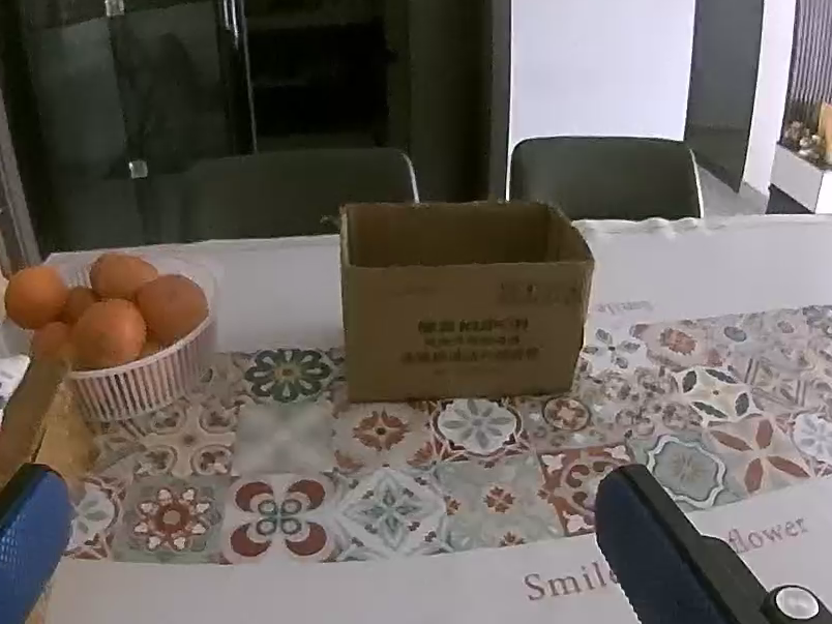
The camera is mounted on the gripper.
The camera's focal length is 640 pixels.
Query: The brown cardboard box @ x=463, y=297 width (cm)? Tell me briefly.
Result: Measured across, the brown cardboard box @ x=463, y=297 comes to 22.9 cm.
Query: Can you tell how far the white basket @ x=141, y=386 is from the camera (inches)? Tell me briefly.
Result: The camera is separated from the white basket @ x=141, y=386 by 23.7 in.
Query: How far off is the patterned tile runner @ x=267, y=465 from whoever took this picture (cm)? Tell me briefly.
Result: Seen from the camera, the patterned tile runner @ x=267, y=465 lies at a depth of 56.4 cm.
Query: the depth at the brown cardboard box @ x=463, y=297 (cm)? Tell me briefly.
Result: The distance from the camera to the brown cardboard box @ x=463, y=297 is 56.3 cm.
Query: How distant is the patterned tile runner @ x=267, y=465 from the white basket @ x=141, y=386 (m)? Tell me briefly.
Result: The 3D distance between the white basket @ x=141, y=386 and the patterned tile runner @ x=267, y=465 comes to 0.149 m.
